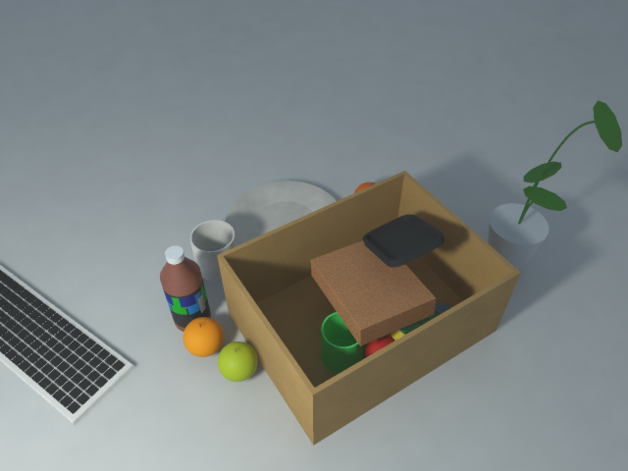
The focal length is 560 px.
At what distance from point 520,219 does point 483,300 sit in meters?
0.252

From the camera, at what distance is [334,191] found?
4.261ft

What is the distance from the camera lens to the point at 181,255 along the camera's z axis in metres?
0.924

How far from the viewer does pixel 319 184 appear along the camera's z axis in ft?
4.314

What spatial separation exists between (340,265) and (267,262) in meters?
0.133

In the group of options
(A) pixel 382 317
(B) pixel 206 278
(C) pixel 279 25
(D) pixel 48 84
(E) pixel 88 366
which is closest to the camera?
(A) pixel 382 317

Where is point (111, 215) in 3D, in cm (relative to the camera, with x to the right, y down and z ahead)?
(-44.9, -4.5, 125.1)

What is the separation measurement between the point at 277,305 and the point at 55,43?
1246 millimetres

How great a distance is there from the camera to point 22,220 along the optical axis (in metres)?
1.242

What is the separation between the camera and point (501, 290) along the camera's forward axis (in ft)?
3.028

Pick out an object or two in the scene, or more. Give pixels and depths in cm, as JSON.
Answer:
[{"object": "box", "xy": [371, 292], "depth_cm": 93.9}, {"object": "bottle", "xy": [183, 287], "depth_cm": 94.8}, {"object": "tray", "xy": [403, 239], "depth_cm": 97.5}, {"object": "mug", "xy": [339, 337], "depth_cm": 102.0}]

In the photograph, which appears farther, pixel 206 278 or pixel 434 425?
pixel 206 278

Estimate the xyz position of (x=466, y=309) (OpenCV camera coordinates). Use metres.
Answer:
(0.240, 0.117, 0.888)

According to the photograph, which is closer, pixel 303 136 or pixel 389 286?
pixel 389 286

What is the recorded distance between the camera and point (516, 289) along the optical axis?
1105mm

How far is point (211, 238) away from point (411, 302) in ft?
1.464

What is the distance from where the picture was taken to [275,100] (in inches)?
60.97

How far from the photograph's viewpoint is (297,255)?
1.060 m
